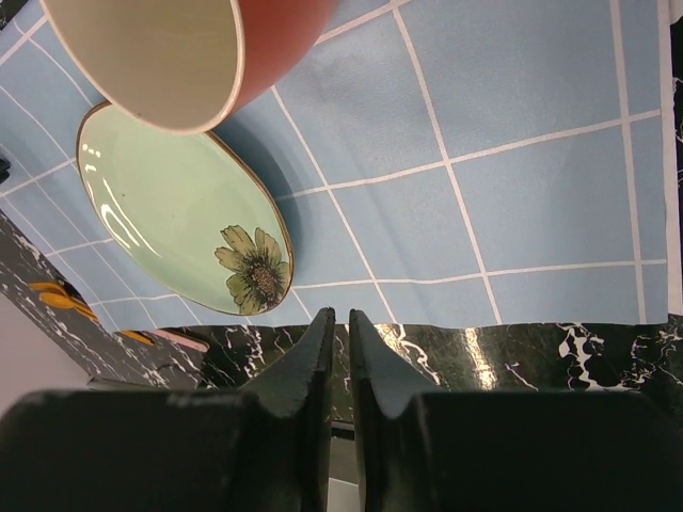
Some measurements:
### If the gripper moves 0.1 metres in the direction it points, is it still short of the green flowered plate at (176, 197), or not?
Yes

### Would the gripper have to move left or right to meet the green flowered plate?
left

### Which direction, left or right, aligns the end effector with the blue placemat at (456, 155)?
right

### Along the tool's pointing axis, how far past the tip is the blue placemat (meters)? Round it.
0.11

